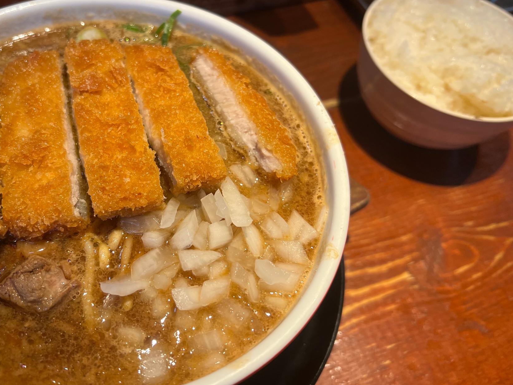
Compute the depth of the chopped white onion at (235, 203) in camera coordinates.
A: 0.396m
B: 0.654m
C: 0.240m
D: 1.079m
C
Distance, the chopped white onion at (235, 203) to the spot at pixel (200, 300)?
A: 0.049m
B: 0.012m
C: 0.030m
D: 0.019m
A
Give me the range from the camera to the sliced tonkatsu pork cutlet at (39, 149).
A: 0.235m
B: 0.108m
C: 0.050m
D: 0.023m
A
Could you estimate how far the spot at pixel (293, 191) is from the camera?
A: 0.168m
B: 0.258m
B
How far does the camera sit from the spot at pixel (127, 226)?
A: 1.042m
B: 0.238m
C: 0.498m
D: 2.183m
B
Now find how far the spot at pixel (1, 341) is from the sliced tonkatsu pork cutlet at (39, 149).
A: 0.086m
B: 0.029m
C: 0.150m
D: 0.050m
A
How far away from the viewer does the spot at pixel (1, 341) sit?
A: 0.209m
B: 0.049m
C: 0.101m
A
So how far away from us is the spot at pixel (200, 300) in this picture?
A: 0.115m
B: 0.221m
C: 0.059m
B
